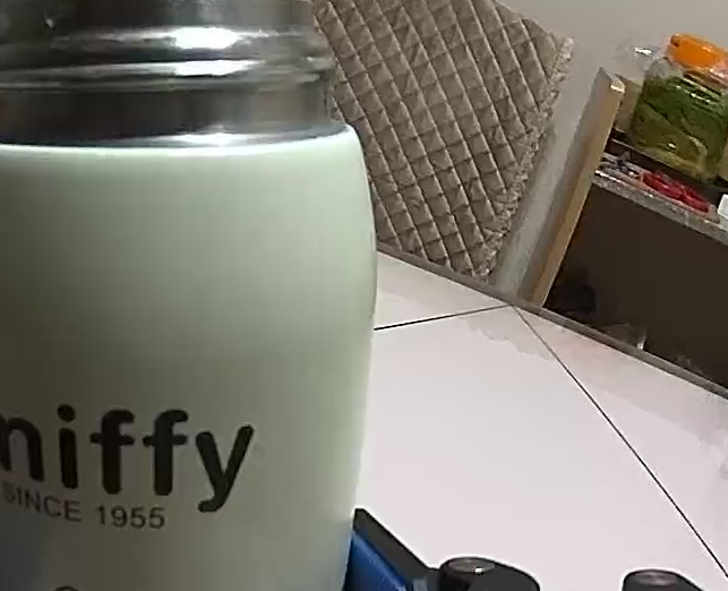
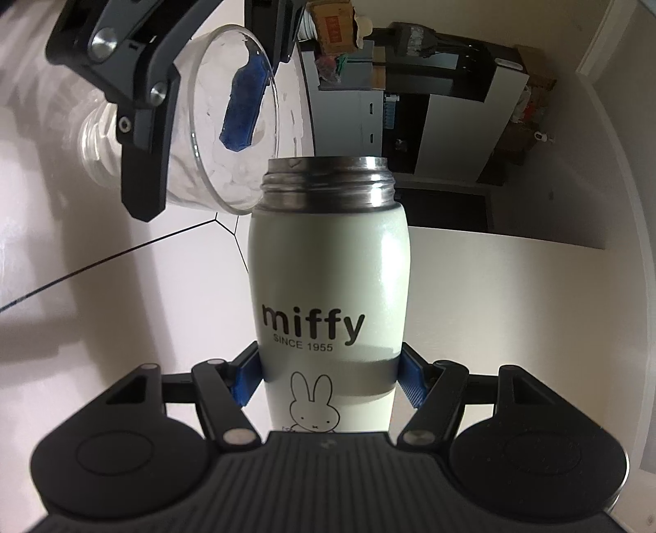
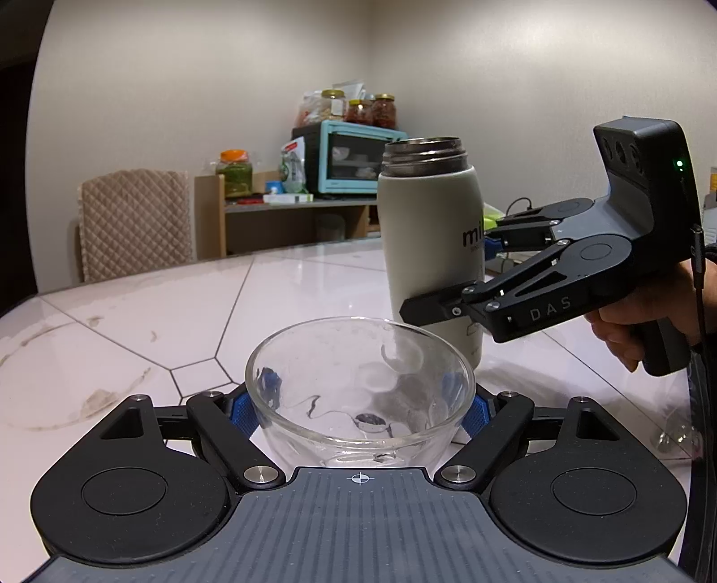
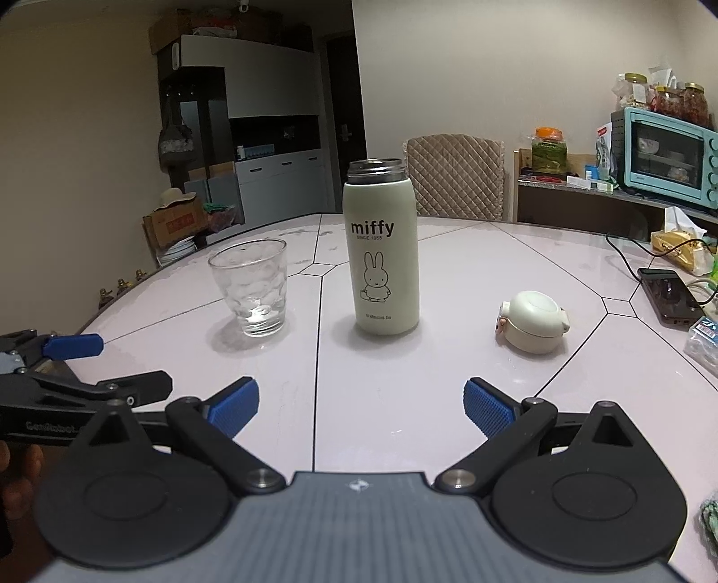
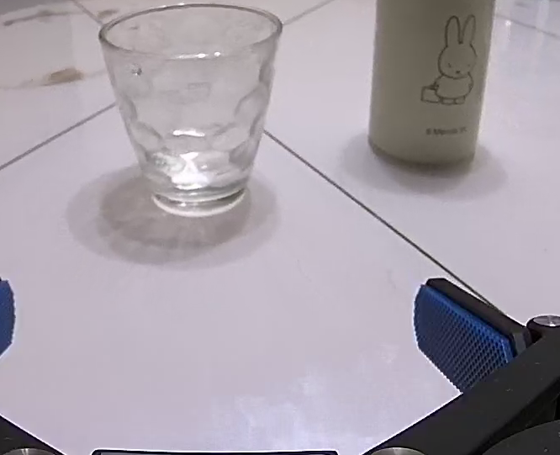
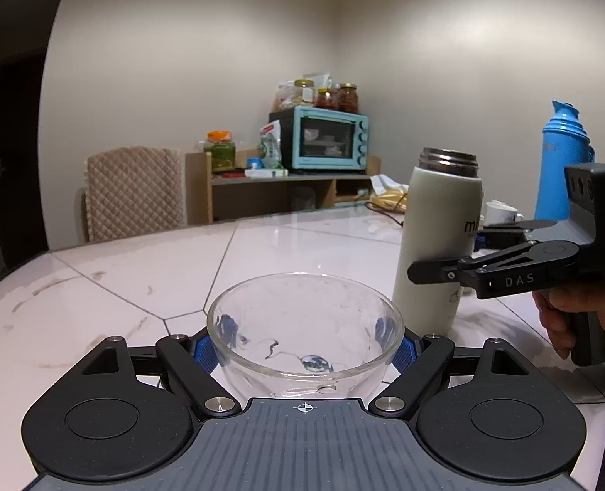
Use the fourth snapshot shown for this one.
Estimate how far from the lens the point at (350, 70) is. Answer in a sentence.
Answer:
From the lens, the point at (350, 70) is about 276.9 cm away.
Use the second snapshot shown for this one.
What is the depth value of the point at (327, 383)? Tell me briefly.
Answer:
The point at (327, 383) is at a depth of 9.2 cm.
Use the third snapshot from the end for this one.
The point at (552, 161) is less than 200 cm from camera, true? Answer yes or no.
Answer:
Yes
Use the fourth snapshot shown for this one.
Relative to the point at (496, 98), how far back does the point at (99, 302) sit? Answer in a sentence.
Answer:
The range offset of the point at (99, 302) beyond the point at (496, 98) is 60.3 cm.
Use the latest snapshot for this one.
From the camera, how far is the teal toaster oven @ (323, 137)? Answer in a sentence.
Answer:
The camera is separated from the teal toaster oven @ (323, 137) by 131.5 cm.
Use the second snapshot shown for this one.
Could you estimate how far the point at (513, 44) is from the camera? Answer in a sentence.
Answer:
From the look of it, the point at (513, 44) is 148.6 cm from the camera.
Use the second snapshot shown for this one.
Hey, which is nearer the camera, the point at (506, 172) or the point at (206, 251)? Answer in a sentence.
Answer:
Between the point at (506, 172) and the point at (206, 251), the one that comes first in depth is the point at (206, 251).
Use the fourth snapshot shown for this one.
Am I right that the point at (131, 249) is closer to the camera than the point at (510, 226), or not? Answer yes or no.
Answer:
No
